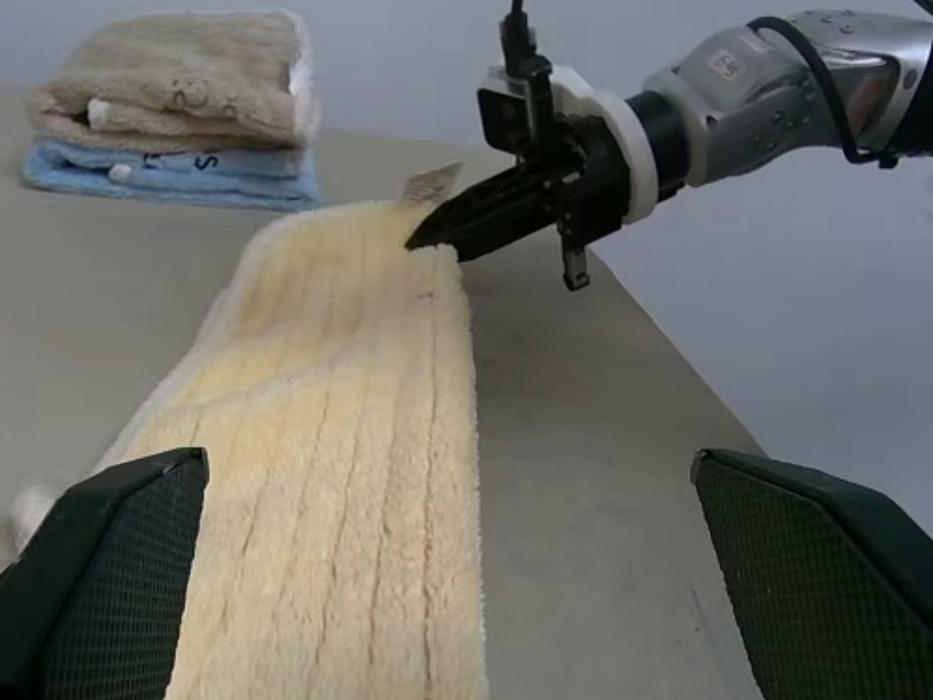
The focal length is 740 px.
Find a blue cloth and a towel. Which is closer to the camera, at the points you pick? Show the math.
Blue cloth: at (275, 180), depth ≈ 41.1 cm
Towel: at (163, 83), depth ≈ 36.9 cm
Compare the depths: 36.9 < 41.1
Closer to the camera: towel
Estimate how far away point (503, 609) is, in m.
0.189
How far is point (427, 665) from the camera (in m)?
0.165
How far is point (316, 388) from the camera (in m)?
0.252
